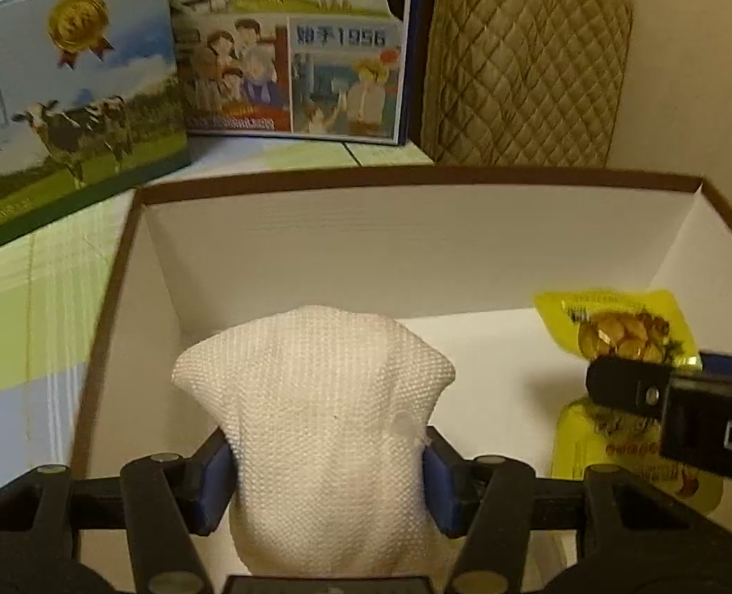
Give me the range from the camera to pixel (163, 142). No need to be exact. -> 16 inches
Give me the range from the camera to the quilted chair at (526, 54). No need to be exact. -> 23 inches
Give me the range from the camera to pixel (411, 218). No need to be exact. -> 11 inches
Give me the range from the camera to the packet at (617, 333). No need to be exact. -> 8 inches
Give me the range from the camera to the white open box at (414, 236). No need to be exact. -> 11 inches
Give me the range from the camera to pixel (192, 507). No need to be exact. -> 4 inches
